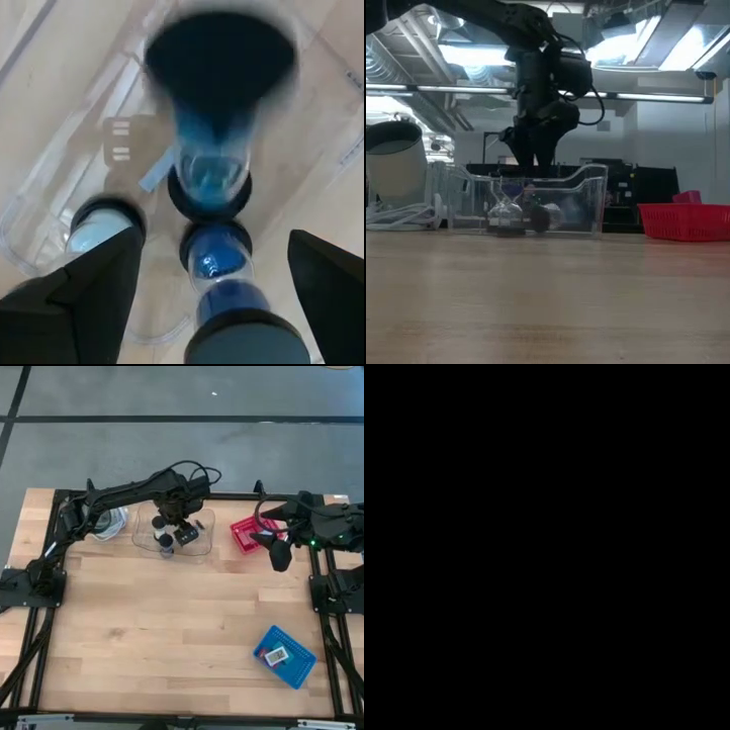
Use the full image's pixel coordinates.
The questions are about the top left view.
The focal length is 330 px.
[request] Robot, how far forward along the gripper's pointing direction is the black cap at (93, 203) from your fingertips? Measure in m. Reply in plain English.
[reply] The remaining forward travel before the fingers are even with the black cap at (93, 203) is 0.088m.
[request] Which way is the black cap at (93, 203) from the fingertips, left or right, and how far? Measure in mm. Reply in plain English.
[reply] To line the gripper up with the black cap at (93, 203), it needs to move 65mm left.
